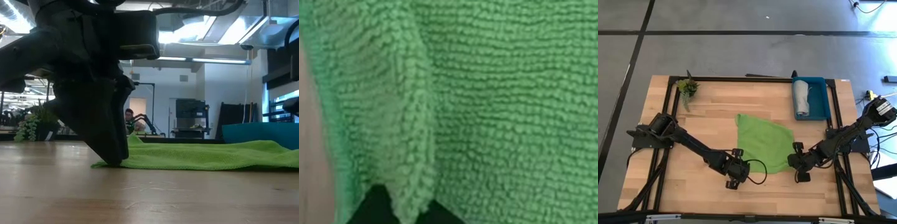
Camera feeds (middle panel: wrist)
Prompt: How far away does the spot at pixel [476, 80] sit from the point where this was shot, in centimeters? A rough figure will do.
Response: The depth is 12 cm.

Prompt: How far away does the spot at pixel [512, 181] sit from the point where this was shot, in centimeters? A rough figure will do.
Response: Maybe 12 cm.

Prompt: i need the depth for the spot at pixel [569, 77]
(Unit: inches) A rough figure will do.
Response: The camera is 5 in from the spot at pixel [569, 77].

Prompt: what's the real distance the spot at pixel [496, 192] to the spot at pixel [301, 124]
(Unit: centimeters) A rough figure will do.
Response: About 5 cm.

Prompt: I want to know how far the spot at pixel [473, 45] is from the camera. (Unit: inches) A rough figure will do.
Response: 5 in.

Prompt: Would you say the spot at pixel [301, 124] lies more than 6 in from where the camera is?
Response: no

